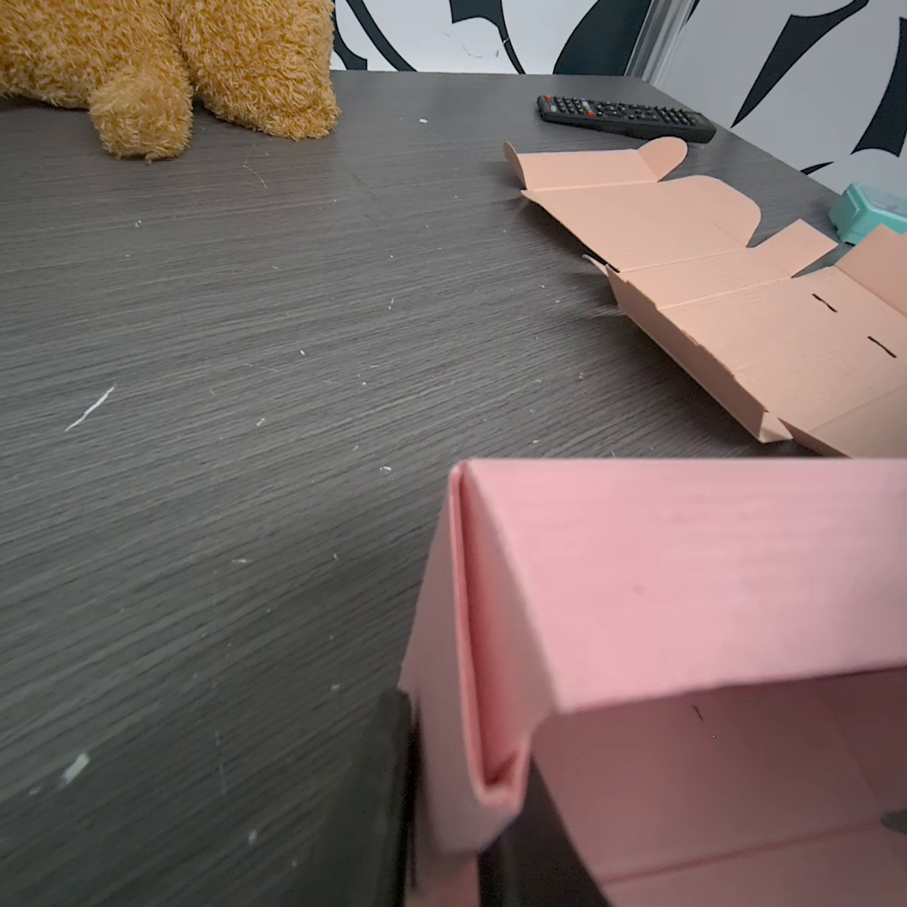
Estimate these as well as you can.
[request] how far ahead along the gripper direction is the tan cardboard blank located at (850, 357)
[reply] Approx. 9.4 inches.
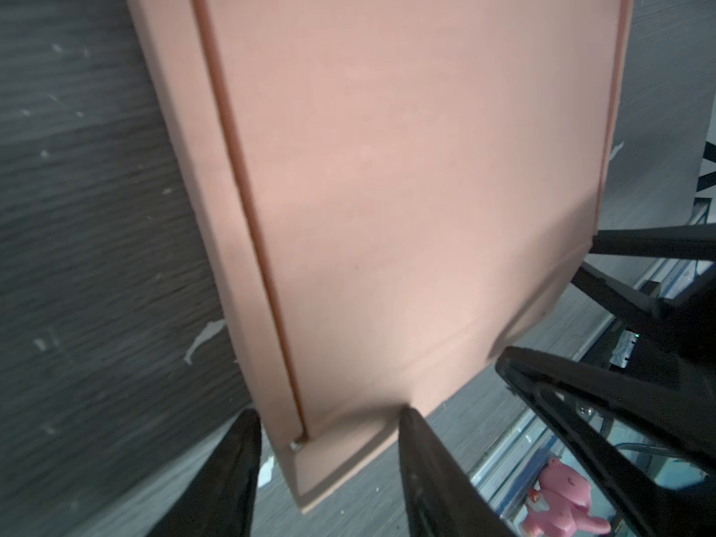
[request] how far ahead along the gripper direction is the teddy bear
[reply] Approx. 2.5 inches.
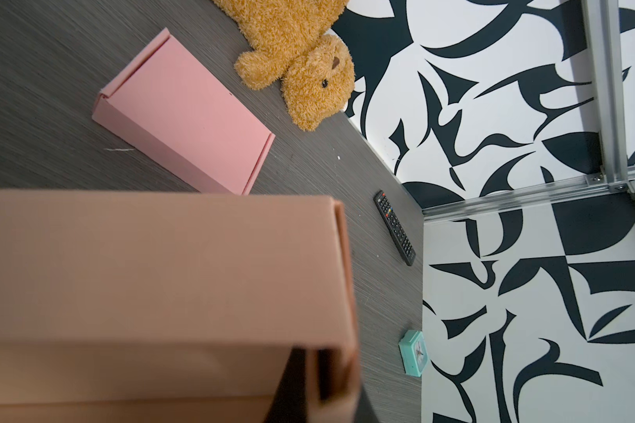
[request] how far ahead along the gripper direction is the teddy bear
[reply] Approx. 14.9 inches.
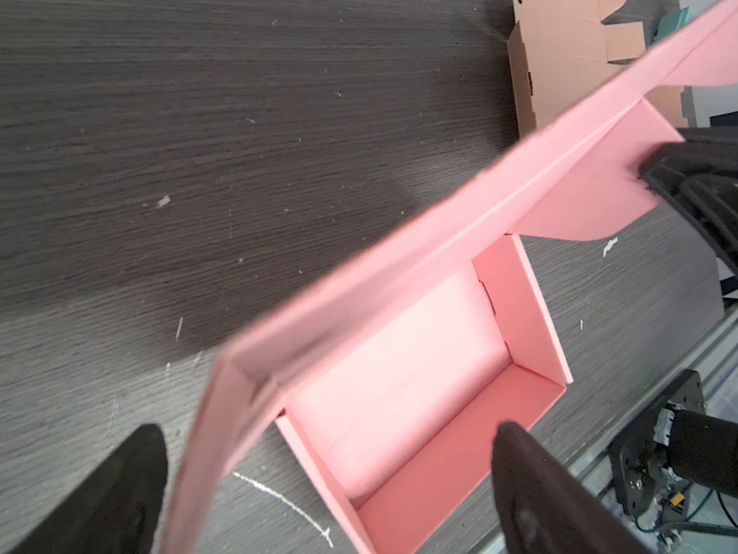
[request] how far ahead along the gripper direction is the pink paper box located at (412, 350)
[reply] Approx. 5.3 inches.
